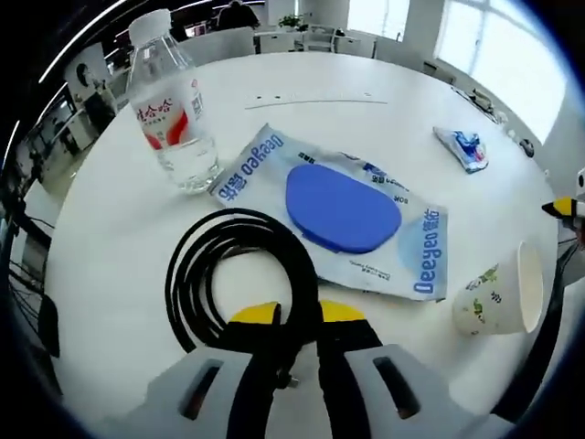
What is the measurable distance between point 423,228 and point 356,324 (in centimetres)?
11.8

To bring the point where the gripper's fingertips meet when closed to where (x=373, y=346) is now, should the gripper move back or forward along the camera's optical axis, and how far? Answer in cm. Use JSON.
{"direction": "back", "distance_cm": 6.2}

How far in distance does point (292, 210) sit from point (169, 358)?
0.16 metres

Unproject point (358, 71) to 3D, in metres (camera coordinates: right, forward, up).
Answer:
(0.191, 0.462, 0.460)

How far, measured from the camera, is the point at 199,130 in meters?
0.13

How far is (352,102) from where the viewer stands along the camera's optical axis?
0.30m

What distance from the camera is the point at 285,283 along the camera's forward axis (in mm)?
136

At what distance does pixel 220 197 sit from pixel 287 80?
1.163 feet

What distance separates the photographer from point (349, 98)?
1.038 ft

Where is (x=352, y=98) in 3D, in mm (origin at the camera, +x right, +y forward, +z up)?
(106, 317, 233)

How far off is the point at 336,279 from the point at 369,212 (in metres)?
0.07

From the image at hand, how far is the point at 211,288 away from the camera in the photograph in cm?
13.0

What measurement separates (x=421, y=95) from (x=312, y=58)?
1.361ft

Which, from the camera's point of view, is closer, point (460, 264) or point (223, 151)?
point (460, 264)

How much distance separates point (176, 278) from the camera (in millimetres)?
123

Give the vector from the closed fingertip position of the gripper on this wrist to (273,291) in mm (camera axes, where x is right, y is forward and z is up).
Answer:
(-15, 8, -3)

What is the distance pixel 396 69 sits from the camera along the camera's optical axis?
61.0 centimetres

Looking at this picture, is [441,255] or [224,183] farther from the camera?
[224,183]

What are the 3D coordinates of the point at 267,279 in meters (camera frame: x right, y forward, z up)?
(-0.023, 0.137, -0.046)

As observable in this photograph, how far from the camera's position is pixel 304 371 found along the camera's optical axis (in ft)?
0.33

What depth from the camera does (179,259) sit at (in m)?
0.14

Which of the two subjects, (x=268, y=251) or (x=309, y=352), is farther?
(x=268, y=251)

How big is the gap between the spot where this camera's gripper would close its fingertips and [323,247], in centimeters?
4.1

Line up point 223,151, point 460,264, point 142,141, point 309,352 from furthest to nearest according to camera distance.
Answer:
point 142,141
point 223,151
point 460,264
point 309,352

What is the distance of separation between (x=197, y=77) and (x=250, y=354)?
2.272 feet

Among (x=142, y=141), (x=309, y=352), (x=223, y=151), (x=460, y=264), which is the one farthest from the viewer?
(x=142, y=141)

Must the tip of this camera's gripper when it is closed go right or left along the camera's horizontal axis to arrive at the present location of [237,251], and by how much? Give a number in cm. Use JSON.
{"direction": "left", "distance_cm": 4.6}
